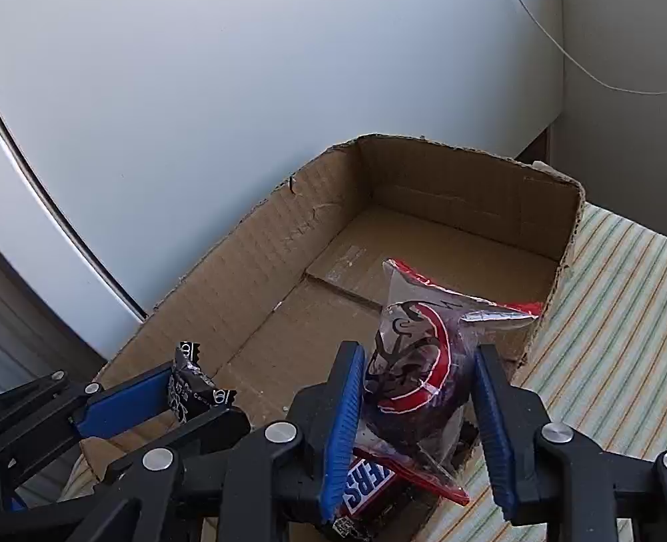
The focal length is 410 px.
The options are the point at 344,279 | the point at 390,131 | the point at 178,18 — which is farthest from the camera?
the point at 390,131

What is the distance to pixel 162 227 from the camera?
0.811 feet

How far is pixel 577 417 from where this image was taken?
0.538 feet

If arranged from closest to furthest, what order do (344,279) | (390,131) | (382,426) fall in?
(382,426) → (344,279) → (390,131)

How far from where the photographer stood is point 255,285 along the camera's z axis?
0.835ft

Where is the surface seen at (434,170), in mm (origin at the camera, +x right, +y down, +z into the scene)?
(63, -64, 248)

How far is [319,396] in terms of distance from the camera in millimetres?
95

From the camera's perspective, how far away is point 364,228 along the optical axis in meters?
0.290

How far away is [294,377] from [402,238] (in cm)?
11.6

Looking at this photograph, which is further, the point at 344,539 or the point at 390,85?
the point at 390,85

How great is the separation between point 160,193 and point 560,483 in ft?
0.809

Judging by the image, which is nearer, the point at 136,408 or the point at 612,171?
the point at 136,408

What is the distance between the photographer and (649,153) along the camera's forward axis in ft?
1.467

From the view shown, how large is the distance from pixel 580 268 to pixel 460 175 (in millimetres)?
94

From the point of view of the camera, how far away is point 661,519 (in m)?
0.045

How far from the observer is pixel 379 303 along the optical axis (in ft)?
0.794

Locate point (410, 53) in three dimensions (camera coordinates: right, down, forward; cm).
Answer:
(5.9, -18.6, 31.2)

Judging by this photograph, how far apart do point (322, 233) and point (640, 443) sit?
23.2 centimetres

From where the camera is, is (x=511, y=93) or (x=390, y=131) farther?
(x=511, y=93)

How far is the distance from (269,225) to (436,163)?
0.111m

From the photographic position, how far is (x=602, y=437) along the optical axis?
0.498 feet

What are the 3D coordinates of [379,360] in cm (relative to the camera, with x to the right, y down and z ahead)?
(1.2, 2.4, 11.0)

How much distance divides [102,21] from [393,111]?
245 mm
